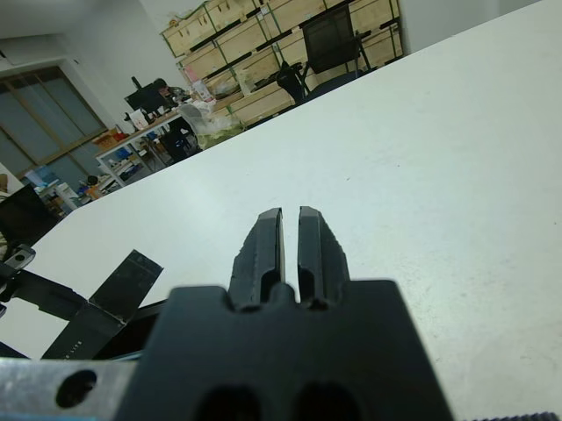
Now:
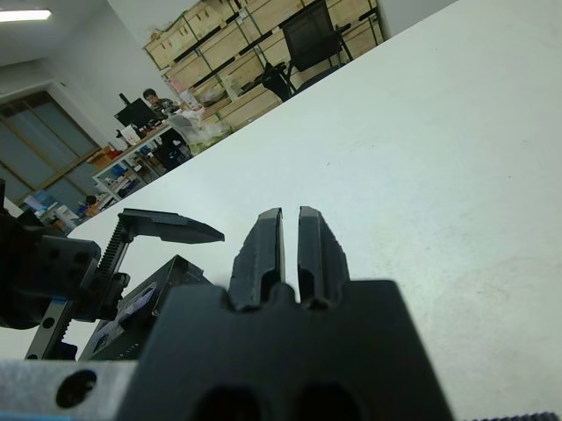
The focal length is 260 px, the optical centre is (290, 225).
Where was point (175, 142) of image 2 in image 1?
[182, 131]
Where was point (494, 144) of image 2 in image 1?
[536, 182]
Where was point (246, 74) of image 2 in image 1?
[261, 70]
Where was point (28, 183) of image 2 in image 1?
[31, 157]
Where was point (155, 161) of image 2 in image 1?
[161, 148]
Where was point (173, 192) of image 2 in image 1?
[178, 186]
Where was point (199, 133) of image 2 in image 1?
[208, 125]
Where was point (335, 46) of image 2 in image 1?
[353, 52]
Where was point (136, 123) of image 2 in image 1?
[146, 108]
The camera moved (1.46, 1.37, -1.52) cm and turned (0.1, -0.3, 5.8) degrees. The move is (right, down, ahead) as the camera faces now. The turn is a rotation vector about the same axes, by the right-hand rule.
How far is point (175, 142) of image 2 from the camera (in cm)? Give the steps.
Same point in image 1: (182, 131)
Lens distortion: small
With the camera's turn undone = (182, 131) rotated by (-0.1, 0.3, -5.8) degrees = (175, 143)
Disparity in y = 143 - 142 = 1 px, too small to triangulate
Depth by eye ~ 399.7 cm
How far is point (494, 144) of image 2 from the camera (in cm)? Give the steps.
Same point in image 1: (536, 182)
Lens distortion: small
With the camera's turn undone = (536, 182) rotated by (-0.1, 0.3, -5.8) degrees = (533, 157)
Disparity in x = 533 - 494 = 39 px
Pixels from centre = 533 - 290 = 243 px
Depth = (focal length * move right - pixels from centre * move ahead) / disparity = (260 * 1.46 - 243 * (-1.52)) / 39 = (379.6 - (-369.36)) / 39 = 748.96 / 39 = 19.2 cm
